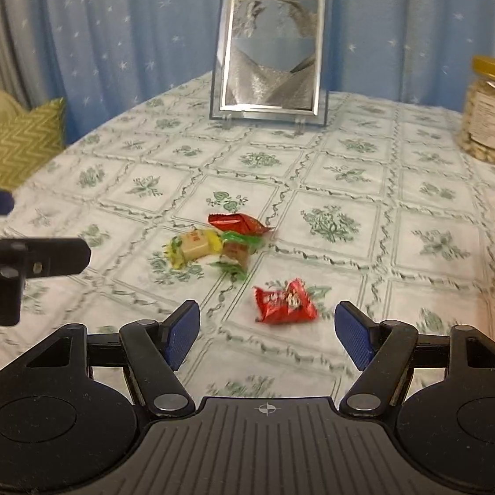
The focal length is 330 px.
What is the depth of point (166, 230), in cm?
28.6
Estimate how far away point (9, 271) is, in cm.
9.0
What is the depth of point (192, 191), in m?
0.33
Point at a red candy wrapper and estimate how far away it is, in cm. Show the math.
Position in the image: (285, 306)
Edge pixels: (257, 306), (310, 298)
Size in pixels = sqrt((310 - 257)**2 + (306 - 298)**2) = 54 px
Physical size ~ 3.5 cm
Distance = focal length * physical size / size in pixels = 330 * 3.5 / 54 = 21.4 cm
